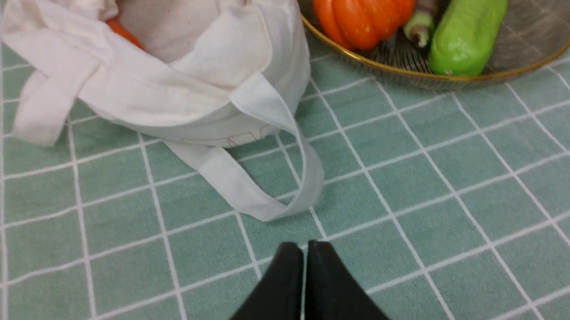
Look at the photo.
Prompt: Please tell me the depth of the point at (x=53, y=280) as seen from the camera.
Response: 0.259 meters

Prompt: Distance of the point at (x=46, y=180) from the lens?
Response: 0.300 meters

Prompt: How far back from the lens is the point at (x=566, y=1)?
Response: 0.357 meters

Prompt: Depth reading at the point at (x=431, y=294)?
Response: 0.254 meters

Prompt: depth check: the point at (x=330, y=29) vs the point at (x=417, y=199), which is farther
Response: The point at (x=330, y=29)

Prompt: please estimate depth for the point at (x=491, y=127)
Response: 0.327 meters

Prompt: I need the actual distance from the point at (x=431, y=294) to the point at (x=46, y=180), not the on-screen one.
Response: 0.258 meters

